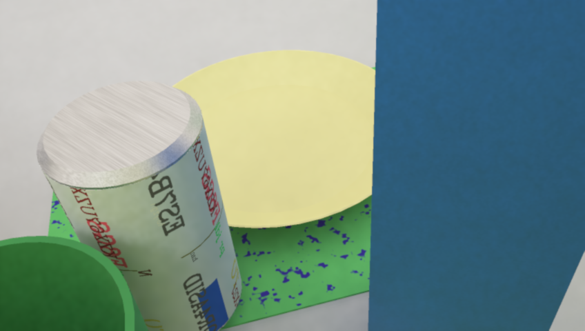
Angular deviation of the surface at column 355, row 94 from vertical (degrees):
60
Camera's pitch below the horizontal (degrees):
42
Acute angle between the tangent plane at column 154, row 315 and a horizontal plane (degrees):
90
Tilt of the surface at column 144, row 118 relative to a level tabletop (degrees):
0
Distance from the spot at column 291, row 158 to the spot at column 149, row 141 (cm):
17
